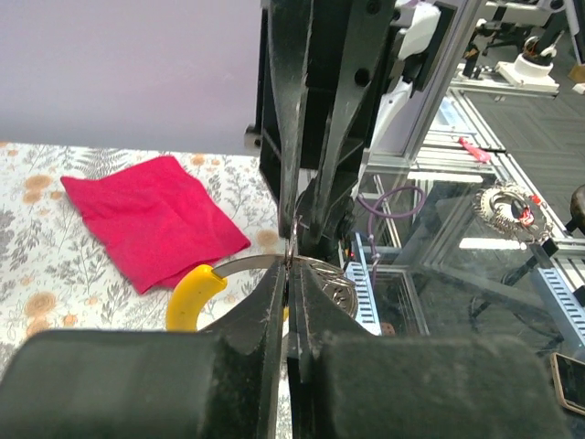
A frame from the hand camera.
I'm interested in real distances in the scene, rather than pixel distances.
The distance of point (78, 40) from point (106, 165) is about 232 mm.
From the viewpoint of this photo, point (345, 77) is 168 mm away.
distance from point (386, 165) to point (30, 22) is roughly 746 mm
